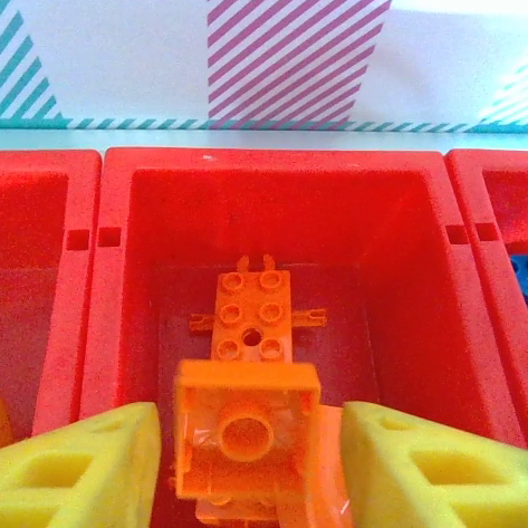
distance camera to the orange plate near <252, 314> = 0.177 meters
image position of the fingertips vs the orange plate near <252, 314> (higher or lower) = Lower
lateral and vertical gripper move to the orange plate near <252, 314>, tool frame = Right: 0.002 meters, then down: 0.025 meters
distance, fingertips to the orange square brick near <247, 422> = 0.003 meters
